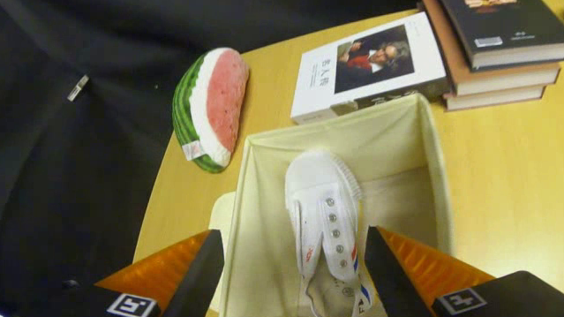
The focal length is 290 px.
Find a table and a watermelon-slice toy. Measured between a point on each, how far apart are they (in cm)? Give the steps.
Table: pixel (525, 172), depth ≈ 29.9 cm
Watermelon-slice toy: pixel (212, 107), depth ≈ 54.4 cm
Difference across the image ≈ 48.9 cm
Depth difference = 54.4 − 29.9 = 24.5 cm
Straight-line distance = √(difference across the image² + depth difference²) = √(48.9² + 24.5²) = 54.7 cm
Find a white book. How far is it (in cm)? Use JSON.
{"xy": [367, 67], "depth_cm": 45.9}
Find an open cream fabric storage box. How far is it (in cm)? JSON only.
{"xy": [440, 182], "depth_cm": 20.8}
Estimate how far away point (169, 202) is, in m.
0.593
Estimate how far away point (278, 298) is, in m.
0.294
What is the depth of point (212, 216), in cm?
50.6
